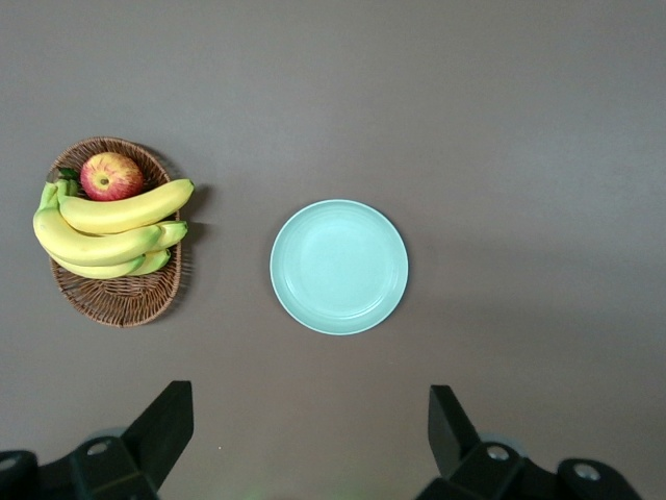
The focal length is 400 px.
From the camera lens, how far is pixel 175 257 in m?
0.594

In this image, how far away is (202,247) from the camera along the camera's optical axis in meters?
0.614

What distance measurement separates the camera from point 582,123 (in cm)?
54.7

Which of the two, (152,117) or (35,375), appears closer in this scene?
(152,117)

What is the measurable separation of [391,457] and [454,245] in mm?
360

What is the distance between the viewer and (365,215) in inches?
22.75

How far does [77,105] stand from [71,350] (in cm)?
38.9

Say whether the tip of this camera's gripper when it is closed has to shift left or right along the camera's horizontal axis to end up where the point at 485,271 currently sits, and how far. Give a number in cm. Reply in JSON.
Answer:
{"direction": "right", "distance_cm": 22.9}

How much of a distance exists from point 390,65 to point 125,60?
37.8cm

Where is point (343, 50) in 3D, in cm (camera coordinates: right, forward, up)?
(1.0, 55.1, 28.0)

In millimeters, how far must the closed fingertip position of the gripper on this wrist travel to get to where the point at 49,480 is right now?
89

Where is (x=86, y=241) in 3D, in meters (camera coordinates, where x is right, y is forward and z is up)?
(-0.322, 0.516, 0.017)

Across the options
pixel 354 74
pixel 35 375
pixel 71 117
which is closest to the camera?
pixel 354 74

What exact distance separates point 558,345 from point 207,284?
541 millimetres

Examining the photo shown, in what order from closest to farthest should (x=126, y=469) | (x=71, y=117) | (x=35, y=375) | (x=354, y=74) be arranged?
(x=126, y=469) < (x=354, y=74) < (x=71, y=117) < (x=35, y=375)

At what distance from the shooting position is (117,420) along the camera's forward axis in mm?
679

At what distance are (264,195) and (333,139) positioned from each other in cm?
12.9

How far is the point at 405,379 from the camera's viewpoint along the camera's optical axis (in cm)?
62.9

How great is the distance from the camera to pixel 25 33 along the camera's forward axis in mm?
575

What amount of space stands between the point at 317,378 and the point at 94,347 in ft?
1.219

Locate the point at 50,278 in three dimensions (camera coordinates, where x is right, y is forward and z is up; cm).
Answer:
(-45.8, 64.0, -3.9)

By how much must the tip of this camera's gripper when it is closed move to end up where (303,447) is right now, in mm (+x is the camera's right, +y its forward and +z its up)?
(-44, 498, -256)

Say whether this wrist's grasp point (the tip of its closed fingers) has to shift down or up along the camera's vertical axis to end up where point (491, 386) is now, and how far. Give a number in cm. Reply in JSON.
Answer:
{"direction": "down", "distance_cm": 14.3}

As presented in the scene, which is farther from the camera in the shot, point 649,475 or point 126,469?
point 649,475

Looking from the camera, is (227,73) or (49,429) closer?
(227,73)

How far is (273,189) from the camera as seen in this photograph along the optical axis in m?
0.591

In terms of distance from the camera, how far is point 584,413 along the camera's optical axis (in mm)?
618
